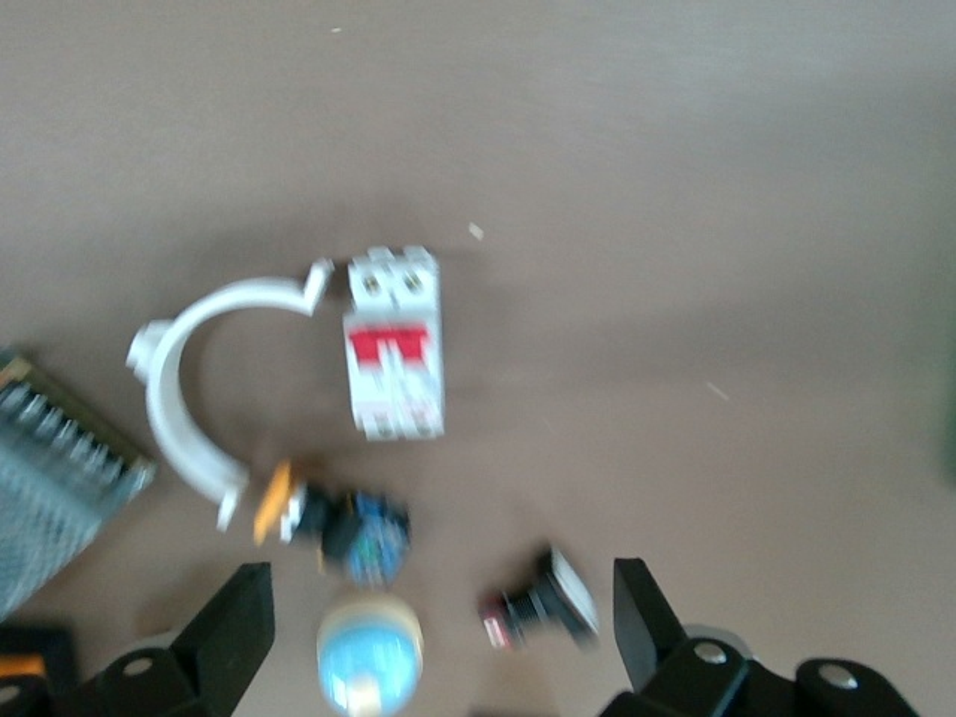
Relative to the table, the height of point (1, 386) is 18 millimetres.
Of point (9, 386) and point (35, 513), point (9, 386) is lower.
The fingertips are 155 millimetres off the table.
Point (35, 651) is 18 millimetres above the table.
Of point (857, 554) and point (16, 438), point (857, 554) is lower.
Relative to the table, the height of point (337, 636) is 23 millimetres.
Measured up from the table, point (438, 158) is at 0 millimetres.
